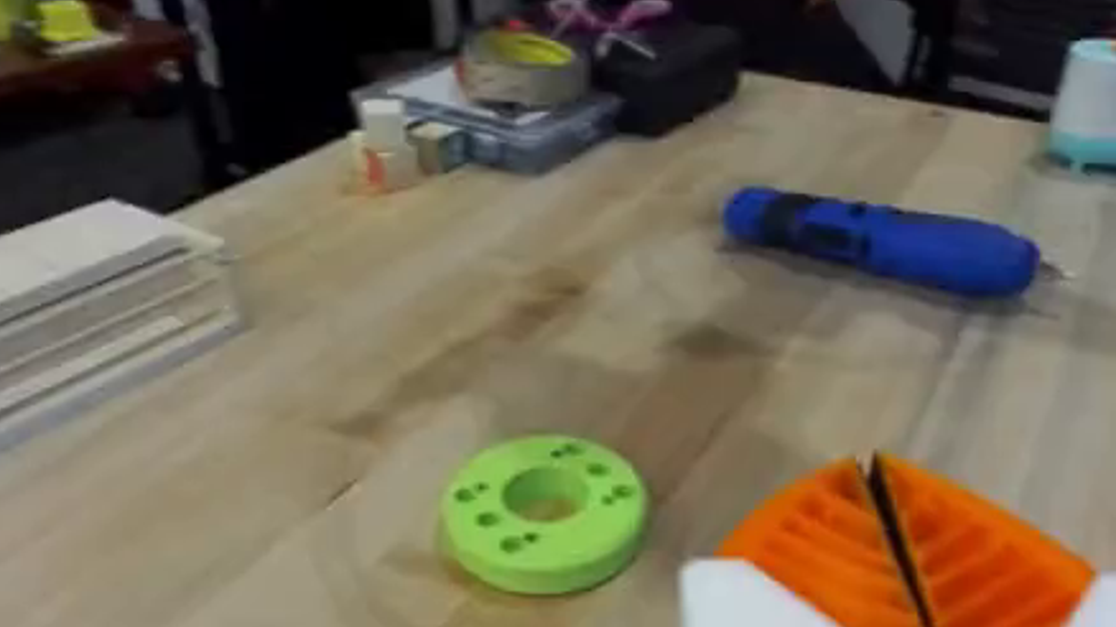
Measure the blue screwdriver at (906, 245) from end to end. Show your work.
True span ≈ 20.4 cm
Edge pixels: (725, 209), (1037, 271)
Span in pixels = √((1037 - 725)² + (271 - 209)²) = 318 px
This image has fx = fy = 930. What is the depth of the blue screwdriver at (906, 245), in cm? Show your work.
Depth = focal length × true span / span in pixels = 930 × 20.4 / 318 = 59.7 cm
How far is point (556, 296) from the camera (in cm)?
58.4
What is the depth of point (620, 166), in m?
0.758
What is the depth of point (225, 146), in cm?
245.9
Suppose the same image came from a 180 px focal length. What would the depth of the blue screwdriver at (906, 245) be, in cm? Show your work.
Depth = focal length × true span / span in pixels = 180 × 20.4 / 318 = 11.5 cm
